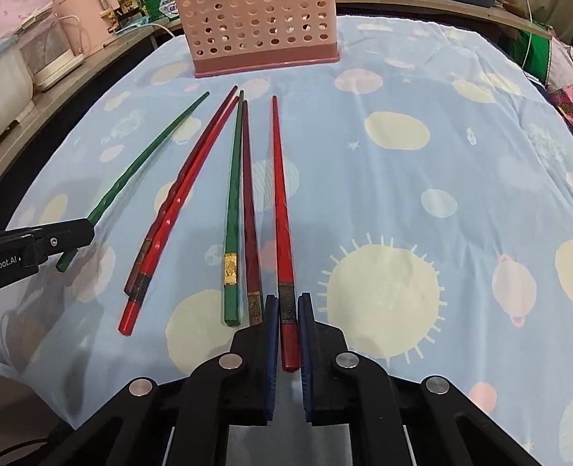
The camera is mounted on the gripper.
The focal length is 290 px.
Input: how far away is the point at (x=284, y=129) from the camera in this shot
Output: about 22.7 centimeters
Input: Looking at this photo, what's the depth of the point at (x=258, y=201)?
Output: about 18.7 centimeters
Input: Give me the direct distance from the point at (x=402, y=19) to the point at (x=284, y=129).
Output: about 43.4 centimeters
Input: depth from camera for the point at (x=410, y=35)
Output: about 35.3 centimeters
Input: Camera distance of the point at (x=402, y=19)?
Output: about 41.4 centimeters
Input: What distance separates the point at (x=290, y=266) from the camera?
Output: about 14.3 centimeters
